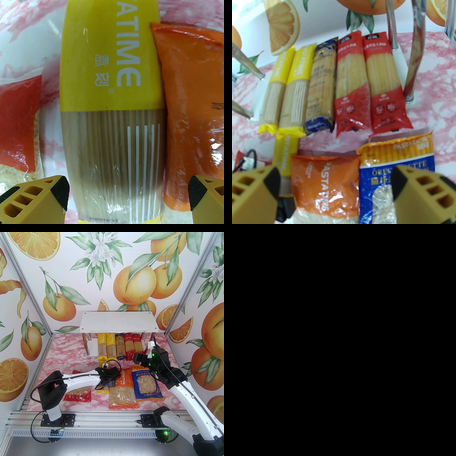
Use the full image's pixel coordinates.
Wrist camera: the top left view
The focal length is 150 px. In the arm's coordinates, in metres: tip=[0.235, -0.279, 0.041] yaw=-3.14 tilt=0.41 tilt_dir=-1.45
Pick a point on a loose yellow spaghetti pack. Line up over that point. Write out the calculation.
Loose yellow spaghetti pack: at (112, 99)
Where the gripper would land: (120, 177)
Offset right in the image ≈ -0.005 m
Offset up in the image ≈ 0.054 m
Image right, in the arm's axes = (cos(yaw), sin(yaw)) = (cos(-3.14), sin(-3.14)) = (-1.000, -0.002)
Image up, in the arm's axes = (-sin(yaw), cos(yaw)) = (0.002, -1.000)
Move = offset right × image right + offset up × image up = -0.005 × (-1.000, -0.002) + 0.054 × (0.002, -1.000) = (0.005, -0.054) m
Goal = tip + move = (0.235, -0.279) + (0.005, -0.054) = (0.240, -0.333) m
Length of the move = √(0.005² + (-0.054)²) = 0.054 m
Lined up to begin with (within 0.02 m)? 0.054 ≥ 0.02, so no
